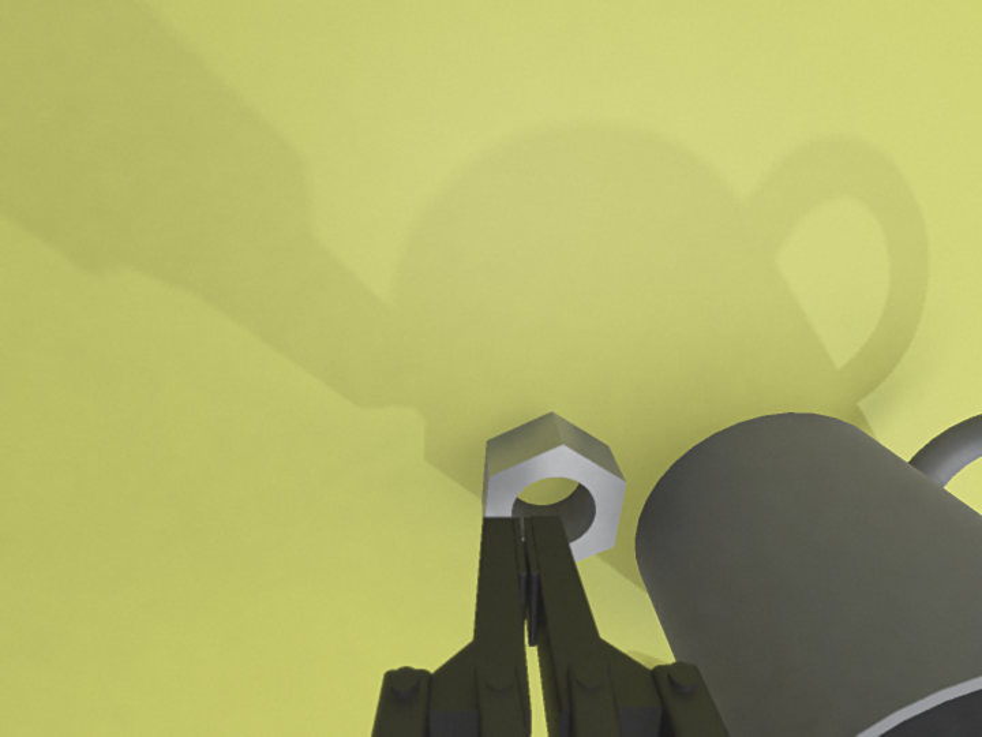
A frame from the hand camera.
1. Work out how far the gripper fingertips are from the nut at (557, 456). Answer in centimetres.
~2.7cm
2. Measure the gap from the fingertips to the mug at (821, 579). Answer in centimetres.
~6.6cm
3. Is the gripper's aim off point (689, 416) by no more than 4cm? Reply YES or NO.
NO
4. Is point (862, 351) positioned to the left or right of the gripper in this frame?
right
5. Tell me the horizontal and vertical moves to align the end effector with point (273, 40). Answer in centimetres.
left: 5.7cm and up: 11.8cm
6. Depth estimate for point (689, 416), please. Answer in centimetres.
~16.7cm
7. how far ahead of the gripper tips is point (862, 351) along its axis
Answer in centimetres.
~4.0cm
